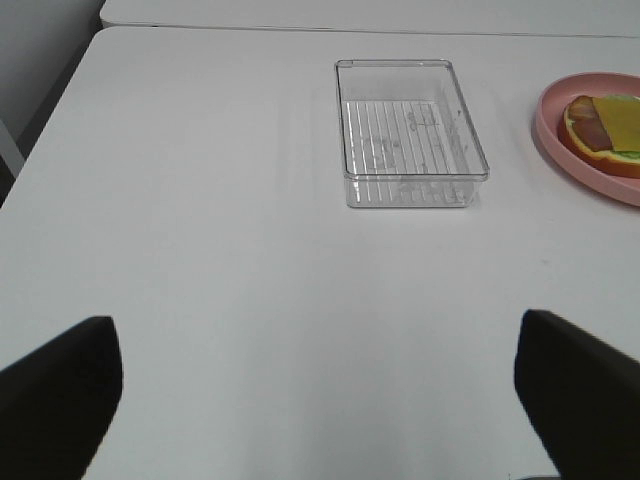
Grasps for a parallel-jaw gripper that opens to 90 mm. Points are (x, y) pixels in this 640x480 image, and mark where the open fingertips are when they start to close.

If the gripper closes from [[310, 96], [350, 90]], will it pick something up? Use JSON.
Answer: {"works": false, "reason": "off_balance"}

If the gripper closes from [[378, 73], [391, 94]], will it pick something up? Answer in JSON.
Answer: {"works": true}

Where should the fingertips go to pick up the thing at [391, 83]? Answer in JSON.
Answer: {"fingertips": [[330, 143], [350, 142]]}

